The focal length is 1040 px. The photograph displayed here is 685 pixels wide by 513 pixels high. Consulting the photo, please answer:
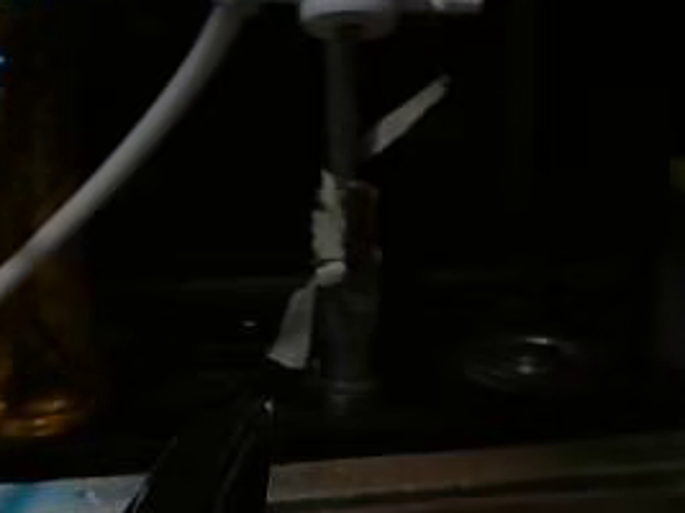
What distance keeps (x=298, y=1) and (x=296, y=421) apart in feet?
0.791

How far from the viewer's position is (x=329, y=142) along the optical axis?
501mm

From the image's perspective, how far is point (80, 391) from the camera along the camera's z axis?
1.664 feet

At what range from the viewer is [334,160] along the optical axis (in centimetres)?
50.2

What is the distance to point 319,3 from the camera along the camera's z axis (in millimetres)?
325

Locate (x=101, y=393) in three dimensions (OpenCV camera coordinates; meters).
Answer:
(-0.118, 0.068, 0.523)

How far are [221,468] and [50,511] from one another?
1.337 feet

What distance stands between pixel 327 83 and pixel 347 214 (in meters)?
0.063

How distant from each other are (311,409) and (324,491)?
56 millimetres

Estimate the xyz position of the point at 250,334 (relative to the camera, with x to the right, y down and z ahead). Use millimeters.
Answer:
(-48, 41, 561)

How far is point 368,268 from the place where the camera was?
477 mm

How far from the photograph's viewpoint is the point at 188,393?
21.27 inches

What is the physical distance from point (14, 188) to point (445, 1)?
22.8 centimetres

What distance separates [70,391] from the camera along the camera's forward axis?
0.504m

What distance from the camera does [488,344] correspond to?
55.8 centimetres

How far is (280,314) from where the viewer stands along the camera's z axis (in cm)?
55.8

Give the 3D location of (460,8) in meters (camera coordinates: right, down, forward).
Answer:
(0.039, -0.081, 0.335)

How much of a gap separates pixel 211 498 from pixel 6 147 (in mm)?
411
